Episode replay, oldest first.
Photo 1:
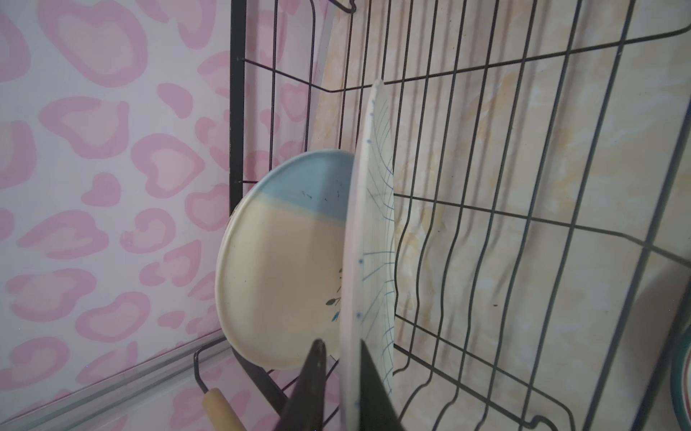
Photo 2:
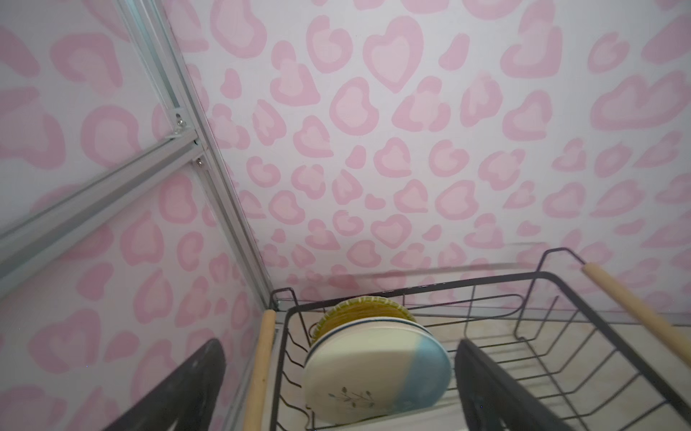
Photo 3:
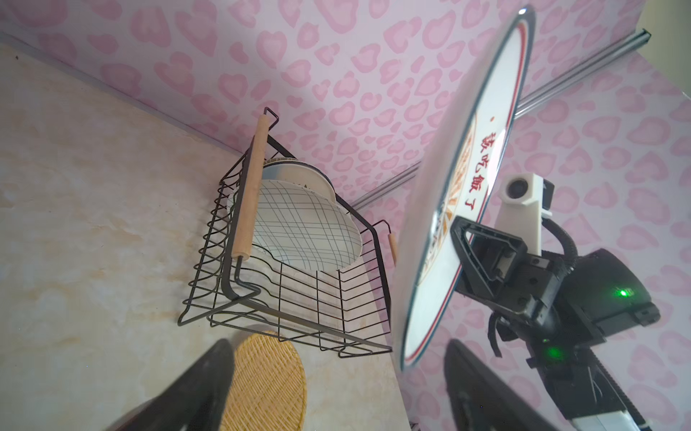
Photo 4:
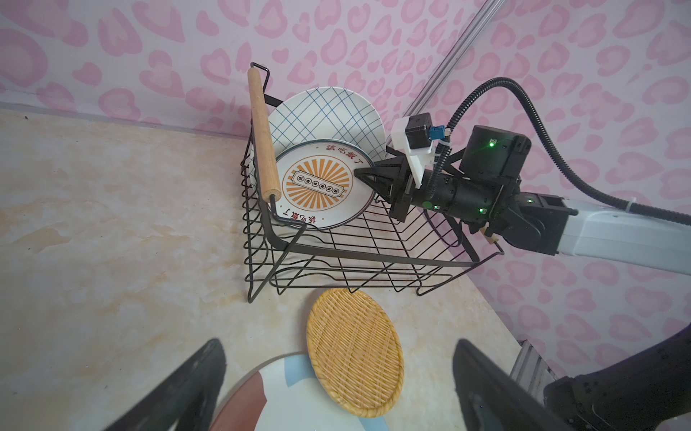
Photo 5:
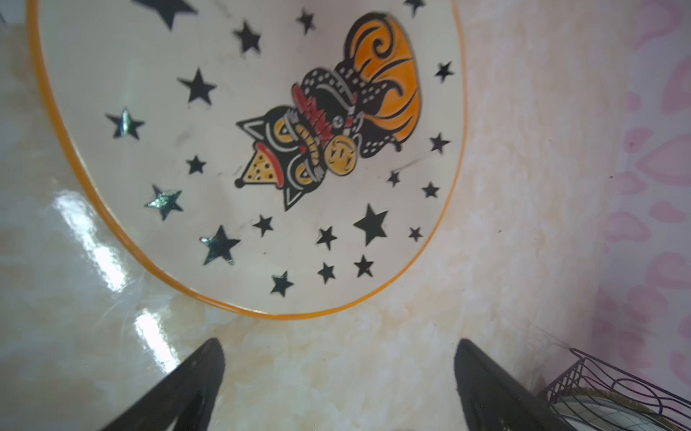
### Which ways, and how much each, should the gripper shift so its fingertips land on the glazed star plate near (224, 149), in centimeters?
5.5 to the left, 6.0 up and 6.4 forward

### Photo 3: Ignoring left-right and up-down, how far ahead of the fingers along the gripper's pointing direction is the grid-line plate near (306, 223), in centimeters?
30.9

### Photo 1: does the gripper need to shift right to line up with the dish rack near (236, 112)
No

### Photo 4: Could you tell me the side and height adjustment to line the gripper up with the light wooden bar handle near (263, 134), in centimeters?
7.6 to the left and 4.3 up

